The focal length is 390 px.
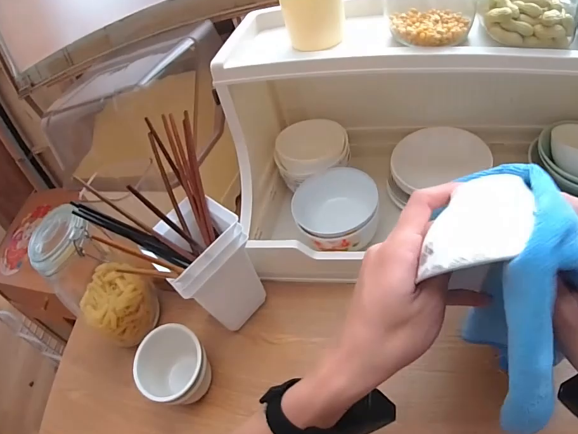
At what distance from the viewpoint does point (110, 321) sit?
480 millimetres

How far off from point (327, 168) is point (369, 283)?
333 mm

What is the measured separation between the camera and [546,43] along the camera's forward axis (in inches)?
12.69

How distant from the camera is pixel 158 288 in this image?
575 mm

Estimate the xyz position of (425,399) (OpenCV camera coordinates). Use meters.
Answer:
(0.141, 0.199, 0.371)

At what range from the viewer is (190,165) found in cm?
44.4

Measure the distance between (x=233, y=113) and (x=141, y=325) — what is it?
0.313 m

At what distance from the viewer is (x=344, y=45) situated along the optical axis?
43.1 cm

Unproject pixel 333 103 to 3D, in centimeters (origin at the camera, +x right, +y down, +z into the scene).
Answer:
(6.8, -18.5, 61.7)

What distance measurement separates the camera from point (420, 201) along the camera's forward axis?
0.782ft

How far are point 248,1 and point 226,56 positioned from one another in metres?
0.197

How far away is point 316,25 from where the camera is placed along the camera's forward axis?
41.3 cm

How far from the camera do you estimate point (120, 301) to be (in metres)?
0.488

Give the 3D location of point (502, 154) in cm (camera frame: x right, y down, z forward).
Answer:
(33.8, -10.7, 55.4)

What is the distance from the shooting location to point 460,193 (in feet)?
0.743
